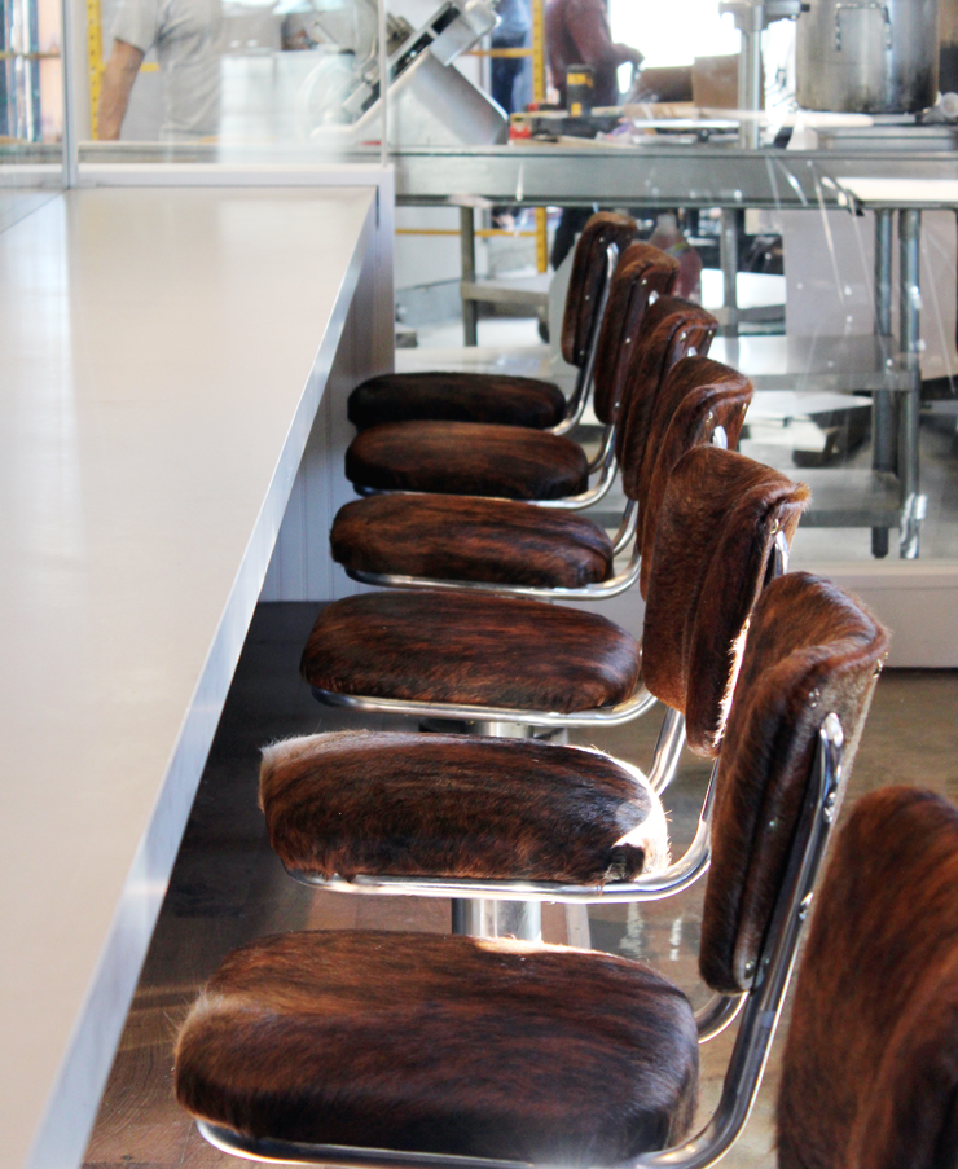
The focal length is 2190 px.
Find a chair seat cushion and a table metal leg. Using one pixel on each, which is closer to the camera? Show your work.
Chair seat cushion: pixel (458, 809), depth ≈ 216.0 cm
Table metal leg: pixel (882, 398), depth ≈ 466.3 cm
Depths: 216.0 < 466.3
Closer: chair seat cushion
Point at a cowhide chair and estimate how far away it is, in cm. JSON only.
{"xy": [673, 672], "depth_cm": 228.6}
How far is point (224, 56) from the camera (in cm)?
455.9
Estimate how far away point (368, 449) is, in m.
3.50
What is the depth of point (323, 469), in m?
4.80
